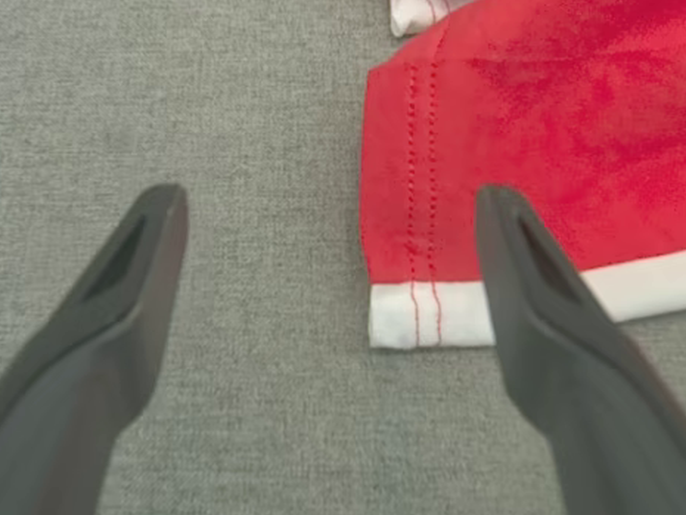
Would you say the spot at pixel column 630, row 374 or the spot at pixel column 521, row 145 is farther from the camera? Answer in a sentence.
=> Depth comparison of the spot at pixel column 630, row 374 and the spot at pixel column 521, row 145: the farther is the spot at pixel column 521, row 145.
How far is the spot at pixel column 5, row 307 from me, looking through this camera? Answer in a sentence.
=> Relative to the camera, the spot at pixel column 5, row 307 sits at a depth of 0.18 meters.
Tell me how far into the scene the spot at pixel column 440, row 170 sits, measured from the camera. Answer in a sentence.
=> The estimated depth of the spot at pixel column 440, row 170 from the camera is 0.17 meters.
